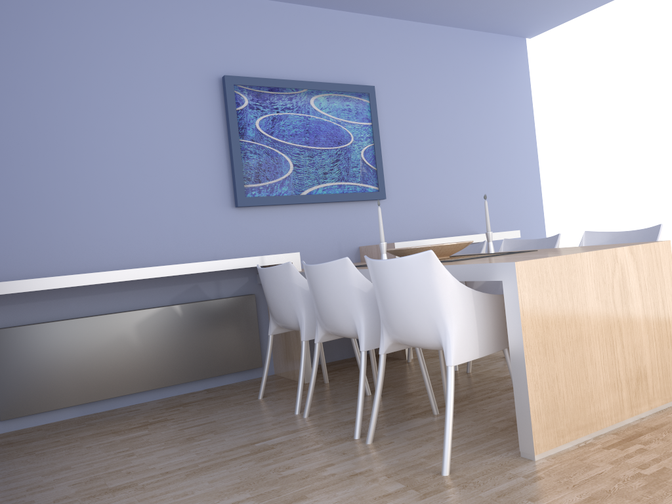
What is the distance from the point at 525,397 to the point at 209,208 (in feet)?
8.32

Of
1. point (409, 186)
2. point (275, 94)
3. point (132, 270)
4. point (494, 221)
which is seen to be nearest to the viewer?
point (132, 270)

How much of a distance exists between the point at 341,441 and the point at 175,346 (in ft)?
5.22

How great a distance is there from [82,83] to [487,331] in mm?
2856

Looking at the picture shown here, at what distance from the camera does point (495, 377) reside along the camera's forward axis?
133 inches

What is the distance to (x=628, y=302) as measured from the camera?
242 centimetres

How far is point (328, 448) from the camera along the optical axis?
2448 mm

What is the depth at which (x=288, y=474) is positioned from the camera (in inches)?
86.6

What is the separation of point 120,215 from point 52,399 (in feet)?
3.78

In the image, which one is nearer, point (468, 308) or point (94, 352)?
point (468, 308)

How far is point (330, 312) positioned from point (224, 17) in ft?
8.05

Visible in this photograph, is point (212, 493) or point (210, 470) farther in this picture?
point (210, 470)

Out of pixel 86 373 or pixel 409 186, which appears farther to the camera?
pixel 409 186

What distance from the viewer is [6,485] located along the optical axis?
2403mm

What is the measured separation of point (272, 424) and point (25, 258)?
1747 mm

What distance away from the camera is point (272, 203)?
4102 millimetres

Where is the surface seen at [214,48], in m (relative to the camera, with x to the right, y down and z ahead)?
(-0.84, -1.40, 4.02)

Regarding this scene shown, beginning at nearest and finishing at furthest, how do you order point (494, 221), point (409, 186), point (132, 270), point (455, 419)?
point (455, 419) → point (132, 270) → point (409, 186) → point (494, 221)

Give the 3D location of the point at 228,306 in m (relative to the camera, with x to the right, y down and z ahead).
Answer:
(-0.72, 0.37, 3.89)

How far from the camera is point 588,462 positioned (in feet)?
6.64

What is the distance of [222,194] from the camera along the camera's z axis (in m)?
3.99

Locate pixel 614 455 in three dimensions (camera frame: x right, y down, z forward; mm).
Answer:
(987, 722, 2063)

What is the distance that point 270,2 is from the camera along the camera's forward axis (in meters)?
4.25
